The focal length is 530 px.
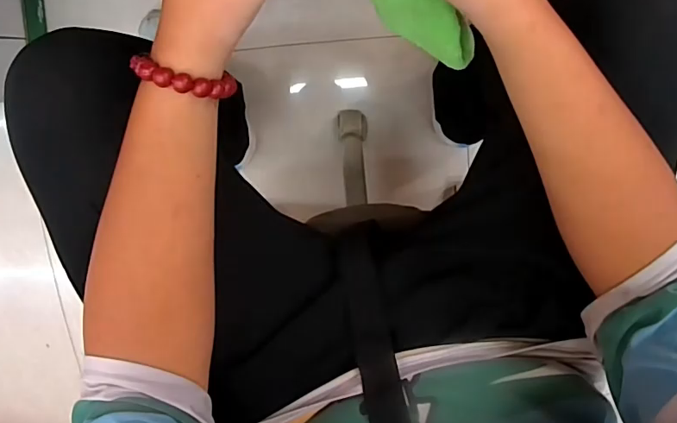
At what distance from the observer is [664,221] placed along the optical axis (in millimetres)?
325

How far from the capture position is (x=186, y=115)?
0.30 meters

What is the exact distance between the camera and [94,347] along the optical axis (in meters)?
0.33

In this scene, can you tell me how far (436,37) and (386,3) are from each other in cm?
4.2

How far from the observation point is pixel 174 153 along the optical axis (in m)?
0.30

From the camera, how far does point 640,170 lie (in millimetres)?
313

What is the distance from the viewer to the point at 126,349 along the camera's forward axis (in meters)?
0.33

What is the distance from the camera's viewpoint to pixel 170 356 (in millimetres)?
332

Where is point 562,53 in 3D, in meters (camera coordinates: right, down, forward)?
(0.139, -0.095, 0.296)

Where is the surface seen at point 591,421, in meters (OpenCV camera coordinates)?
(0.212, 0.185, 0.390)

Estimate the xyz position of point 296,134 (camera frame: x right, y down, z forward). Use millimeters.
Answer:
(-72, -130, 896)

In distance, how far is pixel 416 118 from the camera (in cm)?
87.8

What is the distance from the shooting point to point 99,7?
2.788 ft
